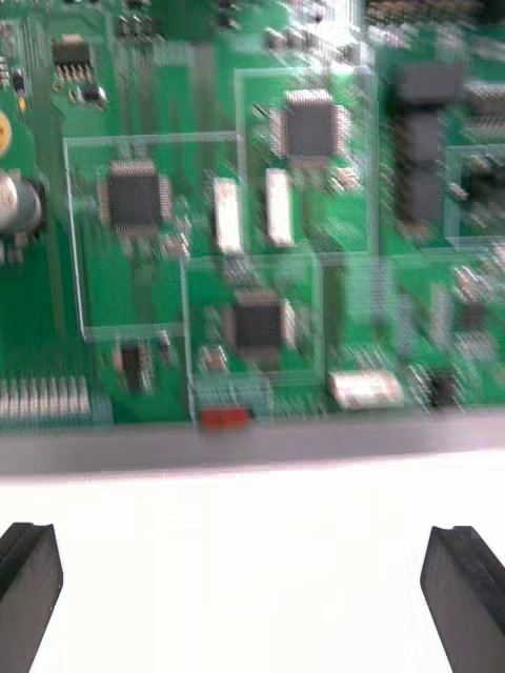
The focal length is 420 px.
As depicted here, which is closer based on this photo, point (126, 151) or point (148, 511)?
point (126, 151)

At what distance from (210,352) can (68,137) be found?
48 millimetres

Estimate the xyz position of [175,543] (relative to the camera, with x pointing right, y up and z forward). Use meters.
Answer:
(-0.041, -0.119, 0.238)

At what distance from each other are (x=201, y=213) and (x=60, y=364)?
0.04m

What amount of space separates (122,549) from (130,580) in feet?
0.07

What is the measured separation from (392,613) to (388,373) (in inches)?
8.97

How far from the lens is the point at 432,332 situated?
83 millimetres

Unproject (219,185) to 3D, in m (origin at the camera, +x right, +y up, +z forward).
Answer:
(-0.005, 0.029, 0.077)

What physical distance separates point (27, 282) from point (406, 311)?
7.5 cm

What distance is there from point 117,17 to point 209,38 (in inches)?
0.67

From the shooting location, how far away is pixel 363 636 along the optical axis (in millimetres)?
241

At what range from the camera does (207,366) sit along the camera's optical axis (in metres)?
0.08

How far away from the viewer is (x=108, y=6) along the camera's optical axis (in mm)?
73

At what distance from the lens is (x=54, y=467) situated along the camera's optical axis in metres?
0.09

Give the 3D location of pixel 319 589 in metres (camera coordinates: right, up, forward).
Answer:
(0.043, -0.148, 0.240)

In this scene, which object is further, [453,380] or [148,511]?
[148,511]

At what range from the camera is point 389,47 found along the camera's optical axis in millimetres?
75

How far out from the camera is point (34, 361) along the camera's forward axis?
8.2cm

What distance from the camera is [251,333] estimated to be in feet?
0.27

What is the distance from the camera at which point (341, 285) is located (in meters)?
0.08
